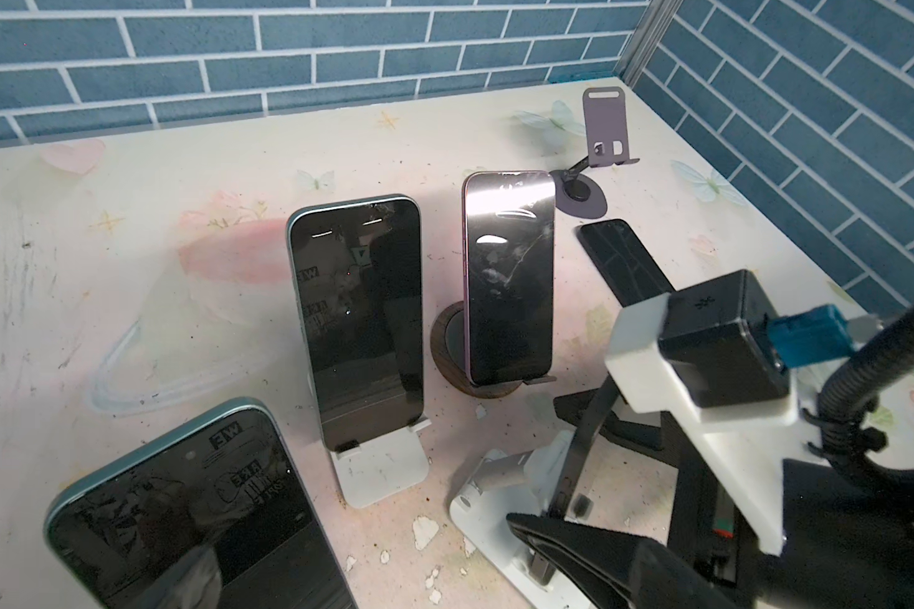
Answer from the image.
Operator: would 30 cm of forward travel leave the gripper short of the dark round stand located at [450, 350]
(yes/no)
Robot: no
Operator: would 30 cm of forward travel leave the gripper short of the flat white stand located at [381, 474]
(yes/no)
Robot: no
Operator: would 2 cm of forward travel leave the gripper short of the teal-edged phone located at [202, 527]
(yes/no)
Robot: yes
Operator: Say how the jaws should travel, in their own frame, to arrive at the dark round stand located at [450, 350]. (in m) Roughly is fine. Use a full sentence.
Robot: The fingertips will meet the dark round stand located at [450, 350] after a gripper-frame move of 0.02 m to the right, 0.10 m down and 0.24 m forward.
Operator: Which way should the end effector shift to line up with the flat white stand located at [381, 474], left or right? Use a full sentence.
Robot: Relative to the gripper, the flat white stand located at [381, 474] is on the left.
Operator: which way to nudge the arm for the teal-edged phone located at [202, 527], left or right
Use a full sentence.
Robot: Horizontally, the teal-edged phone located at [202, 527] is offset from the gripper to the left.
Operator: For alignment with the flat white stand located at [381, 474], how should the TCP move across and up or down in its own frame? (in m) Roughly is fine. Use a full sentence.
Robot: The alignment correction needed for the flat white stand located at [381, 474] in gripper coordinates is 0.03 m to the left and 0.15 m down.
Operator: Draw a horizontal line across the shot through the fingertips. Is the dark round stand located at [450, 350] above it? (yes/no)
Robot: Yes.
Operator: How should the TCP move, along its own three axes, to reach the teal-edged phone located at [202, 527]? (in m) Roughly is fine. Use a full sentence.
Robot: Measured from the fingertips in the gripper's own frame, the teal-edged phone located at [202, 527] lies 0.08 m to the left, 0.04 m down and 0.04 m forward.
